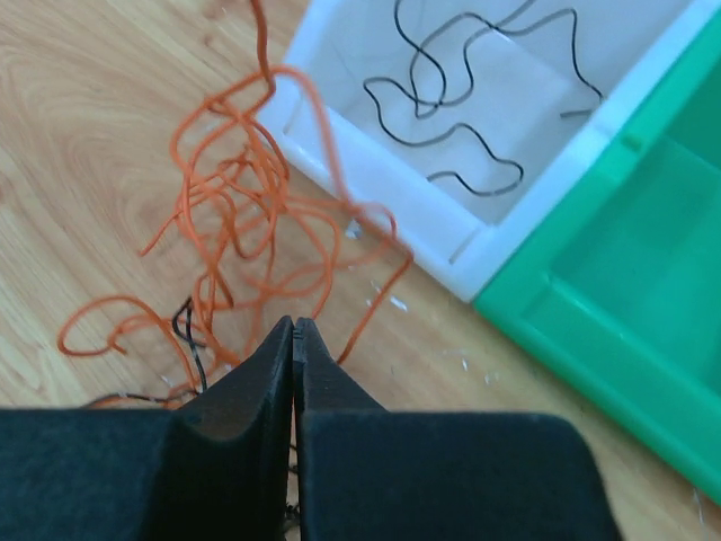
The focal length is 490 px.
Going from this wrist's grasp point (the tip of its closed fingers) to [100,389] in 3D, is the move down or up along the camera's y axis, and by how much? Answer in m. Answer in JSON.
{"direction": "down", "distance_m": 0.029}

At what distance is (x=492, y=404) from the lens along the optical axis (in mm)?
207

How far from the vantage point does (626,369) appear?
0.177 metres

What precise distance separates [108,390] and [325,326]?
0.092 metres

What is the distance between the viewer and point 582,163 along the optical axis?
6.49 inches

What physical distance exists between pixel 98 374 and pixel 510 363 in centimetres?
17.3

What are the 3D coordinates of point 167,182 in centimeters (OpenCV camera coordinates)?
(-9.4, -4.3, 22.8)

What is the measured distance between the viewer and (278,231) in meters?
0.225

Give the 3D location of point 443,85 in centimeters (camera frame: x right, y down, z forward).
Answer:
(4.5, -10.3, 27.3)

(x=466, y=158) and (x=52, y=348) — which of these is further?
(x=466, y=158)

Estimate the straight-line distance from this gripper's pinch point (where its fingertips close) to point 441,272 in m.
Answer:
0.070

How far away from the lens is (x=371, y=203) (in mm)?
196

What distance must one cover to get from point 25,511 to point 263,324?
0.180m

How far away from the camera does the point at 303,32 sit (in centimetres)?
18.6

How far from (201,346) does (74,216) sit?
0.088 m

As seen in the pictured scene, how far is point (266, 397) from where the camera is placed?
84 millimetres

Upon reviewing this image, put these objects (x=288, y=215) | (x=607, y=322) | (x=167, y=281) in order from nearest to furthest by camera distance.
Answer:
1. (x=607, y=322)
2. (x=167, y=281)
3. (x=288, y=215)

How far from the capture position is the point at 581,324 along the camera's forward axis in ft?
0.588

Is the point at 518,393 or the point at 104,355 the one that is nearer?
the point at 104,355

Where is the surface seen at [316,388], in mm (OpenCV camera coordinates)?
(-8, 22, 89)

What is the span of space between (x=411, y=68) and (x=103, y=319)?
207 millimetres

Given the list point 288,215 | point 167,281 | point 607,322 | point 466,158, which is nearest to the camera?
point 607,322

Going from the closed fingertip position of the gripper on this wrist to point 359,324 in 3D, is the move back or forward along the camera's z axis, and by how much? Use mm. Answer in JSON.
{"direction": "forward", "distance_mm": 65}

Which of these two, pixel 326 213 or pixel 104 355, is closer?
pixel 104 355

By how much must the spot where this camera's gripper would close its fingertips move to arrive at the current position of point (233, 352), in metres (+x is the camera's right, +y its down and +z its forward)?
(-0.034, 0.016, 0.051)

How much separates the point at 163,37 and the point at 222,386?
249 millimetres

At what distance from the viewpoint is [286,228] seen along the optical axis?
227 mm
